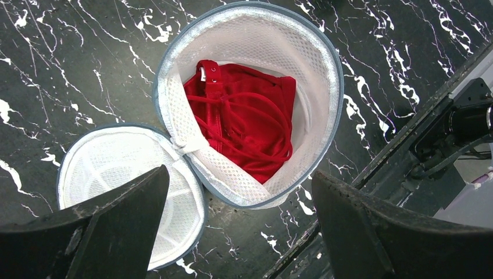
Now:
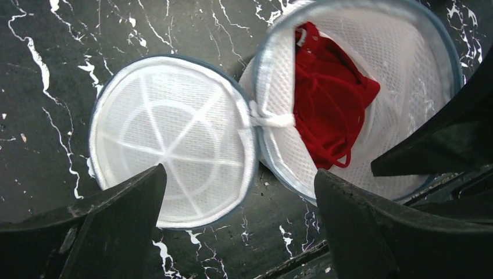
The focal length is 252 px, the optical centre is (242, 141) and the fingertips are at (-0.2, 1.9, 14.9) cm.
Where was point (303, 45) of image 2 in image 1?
[206, 79]
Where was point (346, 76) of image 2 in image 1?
[262, 84]
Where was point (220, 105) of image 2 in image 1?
[151, 150]
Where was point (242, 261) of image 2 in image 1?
[238, 274]
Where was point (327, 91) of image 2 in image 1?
[245, 104]
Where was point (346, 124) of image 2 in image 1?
[278, 123]
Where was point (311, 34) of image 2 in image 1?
[210, 68]
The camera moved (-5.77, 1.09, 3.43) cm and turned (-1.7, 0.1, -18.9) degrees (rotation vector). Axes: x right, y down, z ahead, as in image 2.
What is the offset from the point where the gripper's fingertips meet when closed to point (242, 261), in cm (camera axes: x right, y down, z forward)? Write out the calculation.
Same point in image 1: (238, 274)
Lens distortion: small
Corrected for the turn = (238, 274) rotated by (1.7, -0.1, 18.9) degrees = (197, 256)
Shift in x = 197 - 242 = -45 px
Pixels from centre = 197 - 242 = -45 px
Depth = (focal length × move right - pixels from centre × move ahead) / shift = (252 × (-5.77) - (-45) × 3.43) / (-45) = (-1454.04 - (-154.35)) / (-45) = -1299.69 / (-45) = 28.9 cm
Right of the camera ≈ 0.1 cm
Down from the camera ≈ 13.9 cm
Offset = (right, down, depth) - fingertips = (0.1, 13.9, 28.9) - (-0.2, 1.9, 14.9) = (0.3, 12.0, 14.0) cm
Would closing now pinch that exact spot? no
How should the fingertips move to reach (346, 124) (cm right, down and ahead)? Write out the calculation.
Same point in image 1: (278, 123)
Lens distortion: small
Corrected for the turn = (278, 123) rotated by (1.7, -0.1, 18.9) degrees = (283, 128)
Shift in x = 283 - 346 = -63 px
Pixels from centre = 283 - 242 = 41 px
Depth = (focal length × move right - pixels from centre × move ahead) / shift = (252 × (-5.77) - 41 × 3.43) / (-63) = (-1454.04 - 140.63) / (-63) = -1594.67 / (-63) = 25.3 cm
Right of the camera = (x - centre x) × depth / focal length = (346 - 242) × 25.3 / 252 = 10.4 cm
Down from the camera = (y - centre y) × depth / focal length = (124 - 141) × 25.3 / 252 = -1.7 cm
Offset = (right, down, depth) - fingertips = (10.4, -1.7, 25.3) - (-0.2, 1.9, 14.9) = (10.6, -3.6, 10.4) cm
Would closing now pinch that exact spot? no
